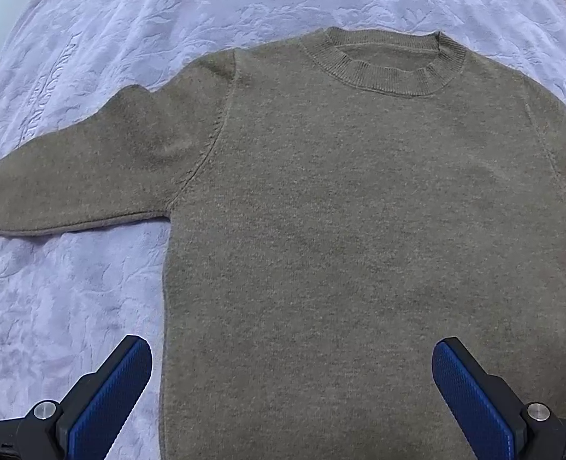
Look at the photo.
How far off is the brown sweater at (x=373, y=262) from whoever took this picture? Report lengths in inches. 10.3 in.
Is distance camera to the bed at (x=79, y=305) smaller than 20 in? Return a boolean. True
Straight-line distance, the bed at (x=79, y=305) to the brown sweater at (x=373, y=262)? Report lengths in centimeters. 28.3 cm.
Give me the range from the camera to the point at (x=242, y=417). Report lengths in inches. 9.3 in.
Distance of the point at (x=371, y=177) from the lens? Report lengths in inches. 11.1 in.
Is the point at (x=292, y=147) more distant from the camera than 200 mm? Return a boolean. True
